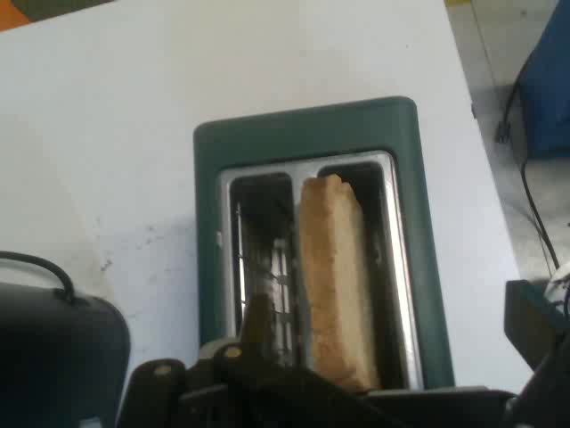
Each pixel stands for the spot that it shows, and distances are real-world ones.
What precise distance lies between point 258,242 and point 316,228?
0.358 feet

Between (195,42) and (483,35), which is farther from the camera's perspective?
(483,35)

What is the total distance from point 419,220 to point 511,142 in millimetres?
810

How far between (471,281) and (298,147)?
0.664 ft

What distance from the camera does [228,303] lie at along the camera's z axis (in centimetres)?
27.8

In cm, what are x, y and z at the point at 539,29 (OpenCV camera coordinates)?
(48.4, -35.1, 103.9)

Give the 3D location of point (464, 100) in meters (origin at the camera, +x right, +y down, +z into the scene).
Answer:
(0.149, -0.094, 0.451)

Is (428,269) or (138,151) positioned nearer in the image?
(428,269)

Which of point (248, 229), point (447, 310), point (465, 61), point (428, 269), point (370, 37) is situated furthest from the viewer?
point (465, 61)

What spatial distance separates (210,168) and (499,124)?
844 millimetres

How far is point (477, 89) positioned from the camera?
103.2cm

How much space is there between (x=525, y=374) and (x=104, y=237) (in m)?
0.353

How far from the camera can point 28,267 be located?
0.474 meters

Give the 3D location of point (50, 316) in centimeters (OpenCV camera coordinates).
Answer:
(-15.3, 6.7, 35.5)

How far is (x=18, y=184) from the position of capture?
0.497m

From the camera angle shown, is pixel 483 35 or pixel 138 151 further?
pixel 483 35

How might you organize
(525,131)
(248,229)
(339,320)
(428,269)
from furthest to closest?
(525,131), (248,229), (428,269), (339,320)

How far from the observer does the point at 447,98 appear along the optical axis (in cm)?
45.4

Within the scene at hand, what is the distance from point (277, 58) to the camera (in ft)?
1.603

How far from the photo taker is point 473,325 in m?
0.408

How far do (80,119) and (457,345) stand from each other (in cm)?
38.1

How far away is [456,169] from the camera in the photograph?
43.9cm

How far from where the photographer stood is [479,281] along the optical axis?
16.34 inches
